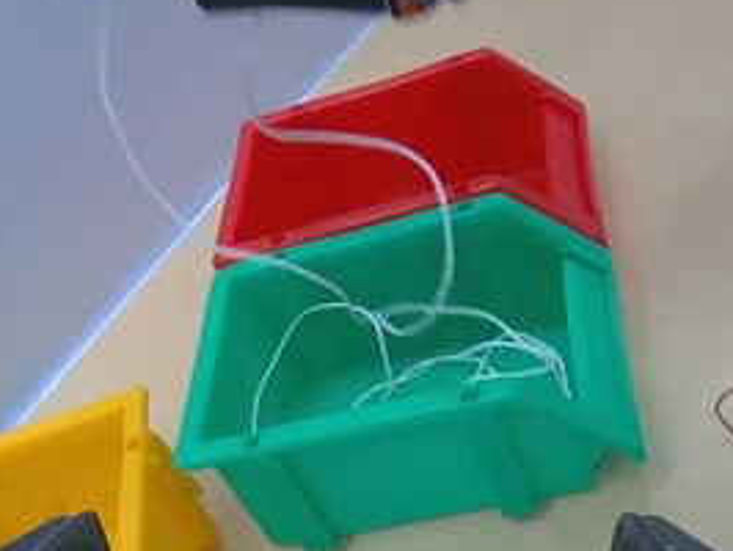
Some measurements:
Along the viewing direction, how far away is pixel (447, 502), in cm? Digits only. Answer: 44.0
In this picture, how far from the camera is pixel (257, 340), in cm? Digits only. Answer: 50.7
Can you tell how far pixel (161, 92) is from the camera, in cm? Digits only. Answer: 67.2
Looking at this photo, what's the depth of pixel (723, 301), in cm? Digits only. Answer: 49.0
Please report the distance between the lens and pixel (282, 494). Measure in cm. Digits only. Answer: 43.5
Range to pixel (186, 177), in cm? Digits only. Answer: 69.6
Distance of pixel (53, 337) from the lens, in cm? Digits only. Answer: 63.8
